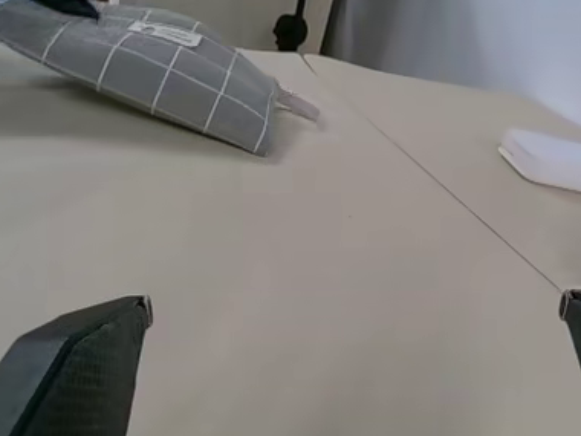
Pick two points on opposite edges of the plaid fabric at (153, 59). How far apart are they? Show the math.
Real size ≈ 19.1 cm
Endpoints: (9, 2), (273, 107)
Apparent size = √((273 − 9)² + (107 − 2)²) = 284 px
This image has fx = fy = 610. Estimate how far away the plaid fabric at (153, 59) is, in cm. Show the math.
Distance from the camera = focal length × real size ÷ apparent size = 610 × 19.1 ÷ 284 = 41.0 cm
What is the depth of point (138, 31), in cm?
44.1
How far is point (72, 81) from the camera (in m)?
0.471
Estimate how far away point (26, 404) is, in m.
0.064
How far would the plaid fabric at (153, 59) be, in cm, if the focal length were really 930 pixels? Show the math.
Distance from the camera = focal length × real size ÷ apparent size = 930 × 19.1 ÷ 284 = 62.5 cm
